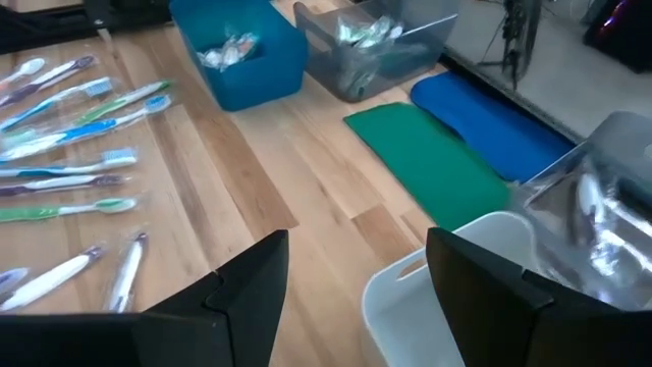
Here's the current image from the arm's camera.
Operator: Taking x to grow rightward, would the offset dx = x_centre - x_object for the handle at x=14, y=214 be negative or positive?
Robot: positive
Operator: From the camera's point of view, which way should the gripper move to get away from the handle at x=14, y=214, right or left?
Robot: right
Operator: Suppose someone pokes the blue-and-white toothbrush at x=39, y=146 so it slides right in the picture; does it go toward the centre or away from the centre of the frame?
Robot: toward the centre
